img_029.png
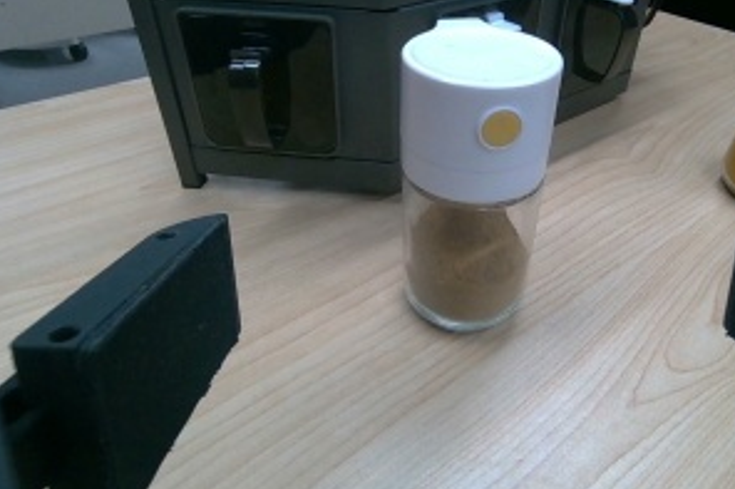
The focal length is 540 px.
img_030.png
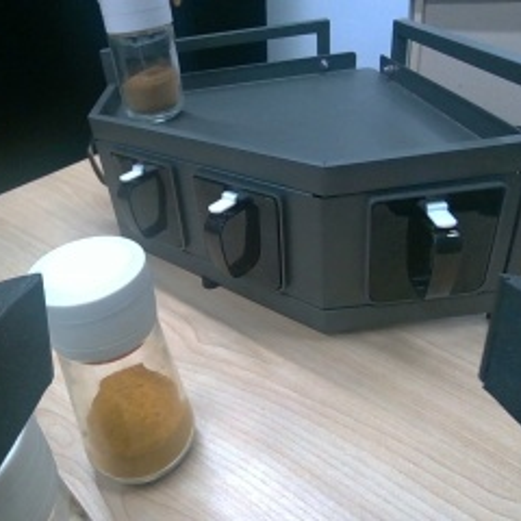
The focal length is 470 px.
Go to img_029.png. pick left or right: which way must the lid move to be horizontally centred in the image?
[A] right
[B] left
[B] left
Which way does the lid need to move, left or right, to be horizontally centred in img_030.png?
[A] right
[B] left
[A] right
